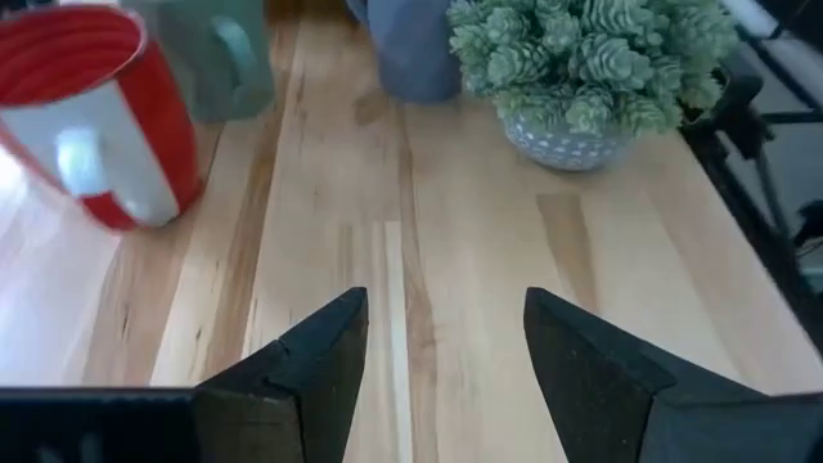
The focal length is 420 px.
Q1. As the camera sees it, are both 'the gripper isn't left of the red mug at [95, 124]' and 'the red mug at [95, 124] isn't right of the gripper' true?
A1. yes

Q2. If the image were displayed upside down on a monitor, which of the green mug at [210, 32] or the red mug at [95, 124] would a viewer see further up the screen?
A2. the red mug

